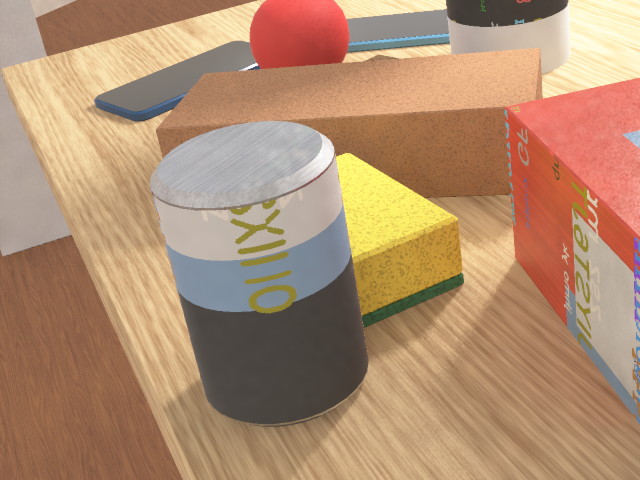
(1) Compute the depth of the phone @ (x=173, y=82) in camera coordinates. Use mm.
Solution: 808
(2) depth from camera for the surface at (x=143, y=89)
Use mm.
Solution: 804
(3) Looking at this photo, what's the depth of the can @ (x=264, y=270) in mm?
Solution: 378
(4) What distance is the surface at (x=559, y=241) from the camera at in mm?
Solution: 431
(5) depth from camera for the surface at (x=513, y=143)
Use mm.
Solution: 464
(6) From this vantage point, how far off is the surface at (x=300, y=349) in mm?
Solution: 398
